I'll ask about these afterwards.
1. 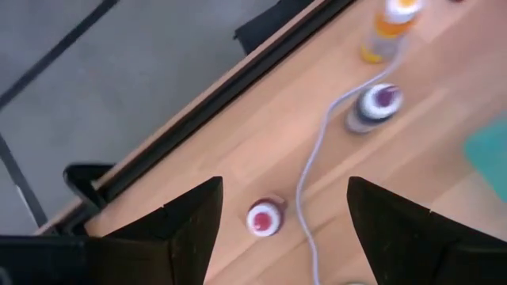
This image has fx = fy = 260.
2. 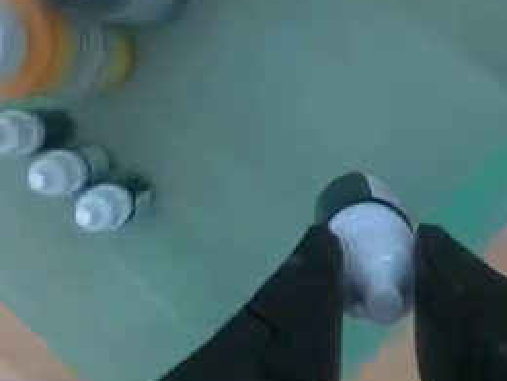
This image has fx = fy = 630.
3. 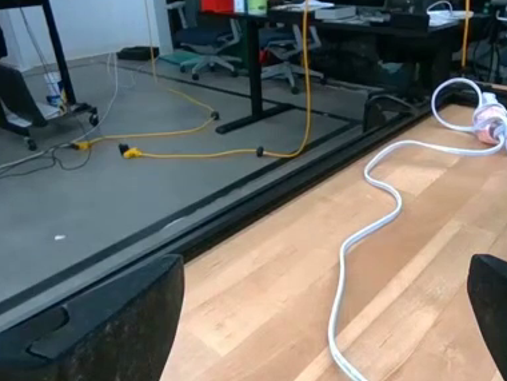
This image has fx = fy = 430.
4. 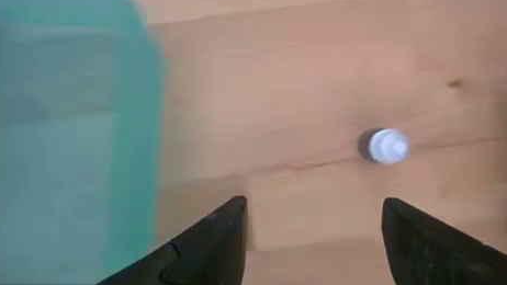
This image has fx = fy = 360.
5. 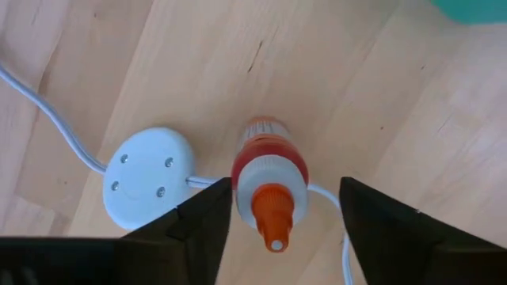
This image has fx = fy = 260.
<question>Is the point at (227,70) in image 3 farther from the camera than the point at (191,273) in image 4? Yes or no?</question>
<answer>Yes.</answer>
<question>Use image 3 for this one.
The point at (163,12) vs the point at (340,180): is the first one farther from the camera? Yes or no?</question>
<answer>Yes.</answer>
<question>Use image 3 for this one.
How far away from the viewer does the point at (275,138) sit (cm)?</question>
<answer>279.9</answer>
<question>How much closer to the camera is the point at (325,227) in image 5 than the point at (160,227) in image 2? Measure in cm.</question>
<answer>8.0</answer>
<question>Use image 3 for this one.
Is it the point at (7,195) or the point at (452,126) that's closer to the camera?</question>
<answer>point at (452,126)</answer>
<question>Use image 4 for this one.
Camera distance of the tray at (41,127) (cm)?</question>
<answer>22.6</answer>
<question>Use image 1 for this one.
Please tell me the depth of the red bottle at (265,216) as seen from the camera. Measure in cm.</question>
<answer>23.6</answer>
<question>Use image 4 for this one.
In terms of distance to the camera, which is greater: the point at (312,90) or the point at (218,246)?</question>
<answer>point at (312,90)</answer>
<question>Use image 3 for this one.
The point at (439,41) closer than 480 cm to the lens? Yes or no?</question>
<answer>Yes.</answer>
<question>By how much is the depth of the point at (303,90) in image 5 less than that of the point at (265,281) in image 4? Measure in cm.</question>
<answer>3.5</answer>
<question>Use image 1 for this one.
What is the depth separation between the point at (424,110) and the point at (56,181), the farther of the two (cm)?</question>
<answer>89.7</answer>
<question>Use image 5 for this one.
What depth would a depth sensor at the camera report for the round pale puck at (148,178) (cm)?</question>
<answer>16.3</answer>
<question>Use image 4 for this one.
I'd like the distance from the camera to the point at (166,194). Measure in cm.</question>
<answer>22.0</answer>
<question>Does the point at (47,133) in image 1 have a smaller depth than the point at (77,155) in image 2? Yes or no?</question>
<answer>No.</answer>
